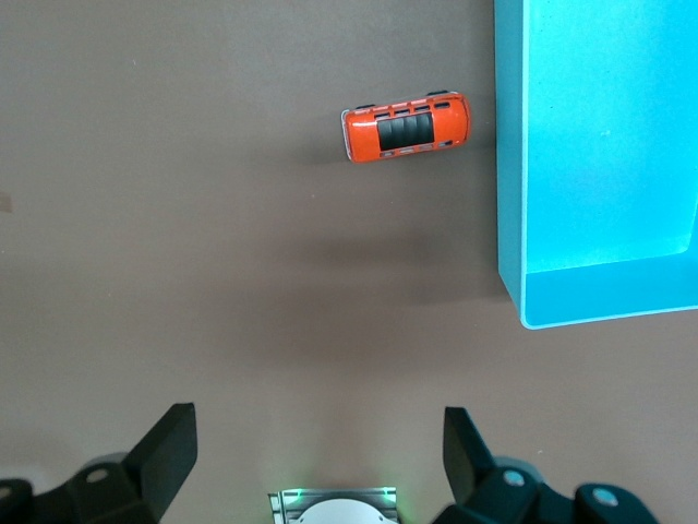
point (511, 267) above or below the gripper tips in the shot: above
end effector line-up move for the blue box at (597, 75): 25.9 cm right, 21.7 cm up
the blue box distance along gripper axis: 27.9 cm
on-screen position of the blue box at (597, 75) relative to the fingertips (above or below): above
